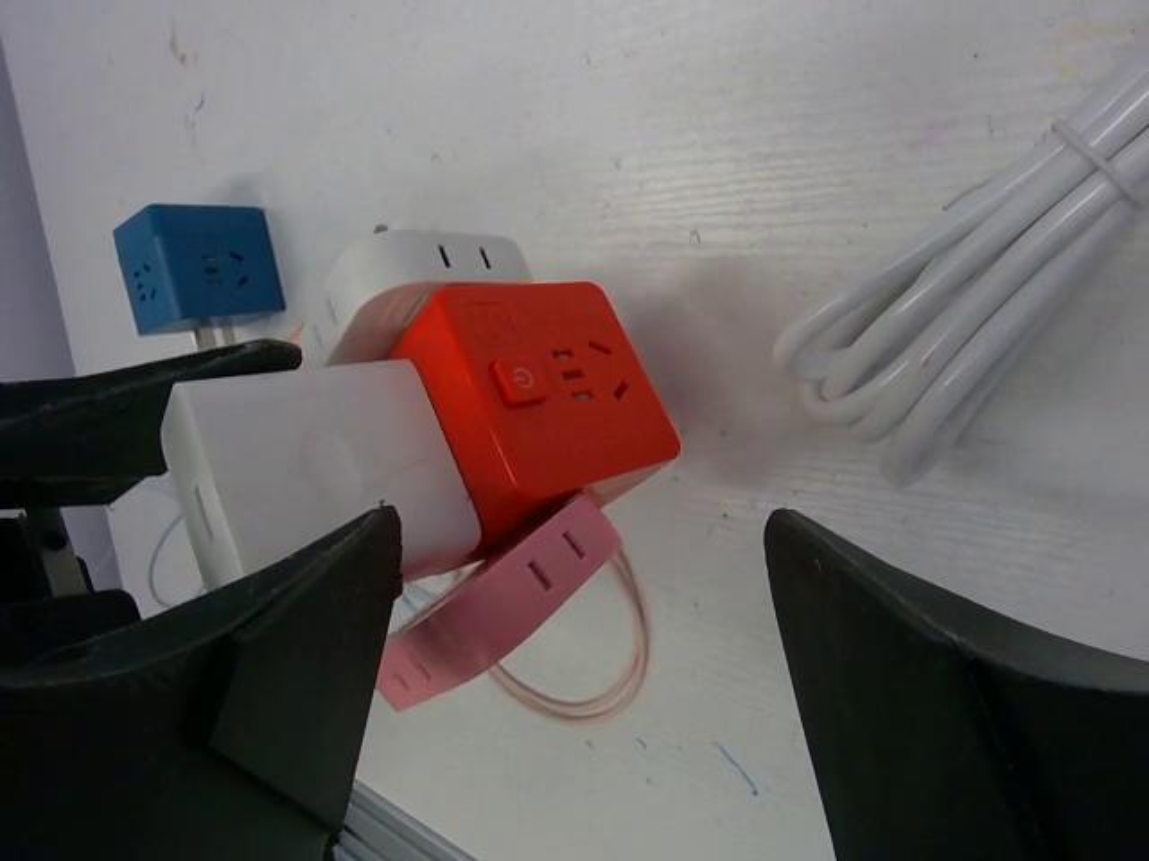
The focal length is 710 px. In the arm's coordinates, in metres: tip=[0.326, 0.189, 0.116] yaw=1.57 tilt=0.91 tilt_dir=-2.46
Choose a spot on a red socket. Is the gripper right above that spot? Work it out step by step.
Red socket: pixel (548, 404)
Spot straight below the gripper: (788, 442)
Gap right in the picture ≈ -0.027 m
Gap up in the picture ≈ 0.021 m
Picture right, in the arm's axes = (cos(yaw), sin(yaw)) = (cos(1.57), sin(1.57)) = (0.001, 1.000)
Picture up, in the arm's axes = (-sin(yaw), cos(yaw)) = (-1.000, 0.001)
Move = gap right · picture right + gap up · picture up = -0.027 · (0.001, 1.000) + 0.021 · (-1.000, 0.001) = (-0.021, -0.027) m
Target = tip + move = (0.326, 0.189) + (-0.021, -0.027) = (0.305, 0.162) m
Distance to move = √((-0.021)² + (-0.027)²) = 0.034 m
Lined up (within 0.02 m)? 0.034 ≥ 0.02, so no
